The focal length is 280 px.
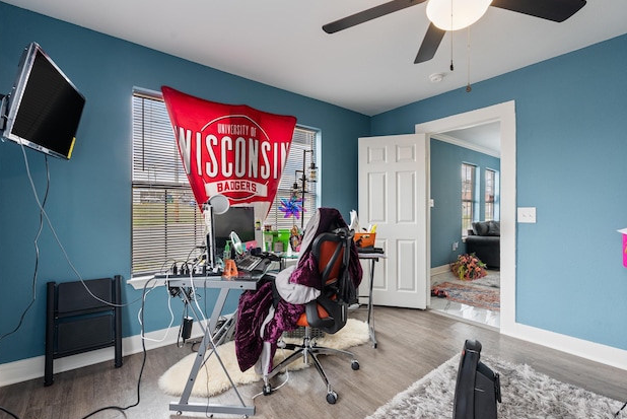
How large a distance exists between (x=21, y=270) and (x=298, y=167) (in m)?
2.65

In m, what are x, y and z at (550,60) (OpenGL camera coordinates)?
(2.19, 1.38, -2.65)

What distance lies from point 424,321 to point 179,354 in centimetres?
248

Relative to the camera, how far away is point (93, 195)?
222 centimetres

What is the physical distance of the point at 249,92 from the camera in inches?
121

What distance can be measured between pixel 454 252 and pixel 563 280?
3203 mm

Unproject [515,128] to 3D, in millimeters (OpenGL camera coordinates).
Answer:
(2008, 805, -2838)

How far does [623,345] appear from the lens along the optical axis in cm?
226

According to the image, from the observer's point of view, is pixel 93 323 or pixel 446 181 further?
pixel 446 181

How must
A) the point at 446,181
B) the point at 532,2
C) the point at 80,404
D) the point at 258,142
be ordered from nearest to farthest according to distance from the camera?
the point at 532,2
the point at 80,404
the point at 258,142
the point at 446,181

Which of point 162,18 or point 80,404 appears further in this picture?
point 162,18

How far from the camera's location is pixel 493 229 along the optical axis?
5915mm

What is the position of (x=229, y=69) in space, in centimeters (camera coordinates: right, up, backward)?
(-85, 142, -286)

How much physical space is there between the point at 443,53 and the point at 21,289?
383cm

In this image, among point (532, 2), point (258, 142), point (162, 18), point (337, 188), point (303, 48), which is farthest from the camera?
point (337, 188)

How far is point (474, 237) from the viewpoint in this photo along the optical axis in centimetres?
587

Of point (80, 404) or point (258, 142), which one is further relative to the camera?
point (258, 142)

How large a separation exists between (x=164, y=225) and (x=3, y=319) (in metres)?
1.18

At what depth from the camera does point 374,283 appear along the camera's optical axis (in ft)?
12.2

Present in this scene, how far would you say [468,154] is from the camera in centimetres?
607

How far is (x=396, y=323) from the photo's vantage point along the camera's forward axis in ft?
10.2

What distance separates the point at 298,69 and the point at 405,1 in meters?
1.62

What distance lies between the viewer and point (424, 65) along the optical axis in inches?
110
